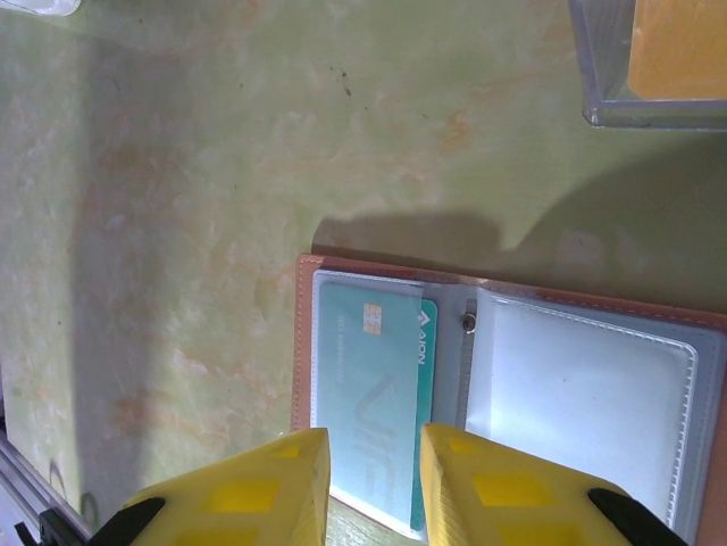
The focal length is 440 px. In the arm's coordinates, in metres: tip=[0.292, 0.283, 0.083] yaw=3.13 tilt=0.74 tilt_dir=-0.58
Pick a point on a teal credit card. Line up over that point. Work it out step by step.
Teal credit card: pixel (369, 388)
Going straight down, the gripper lands at: (485, 378)
Offset right in the image ≈ -0.046 m
Offset up in the image ≈ -0.012 m
Image right, in the arm's axes = (cos(yaw), sin(yaw)) = (cos(3.13), sin(3.13)) = (-1.000, 0.012)
Image up, in the arm's axes = (-sin(yaw), cos(yaw)) = (-0.012, -1.000)
Move = offset right × image right + offset up × image up = -0.046 × (-1.000, 0.012) + (-0.012) × (-0.012, -1.000) = (0.046, 0.011) m
Target = tip + move = (0.292, 0.283) + (0.046, 0.011) = (0.338, 0.294) m
Distance to move = √(0.046² + 0.011²) = 0.047 m
Lined up already (within 0.02 m)? 0.047 ≥ 0.02, so no
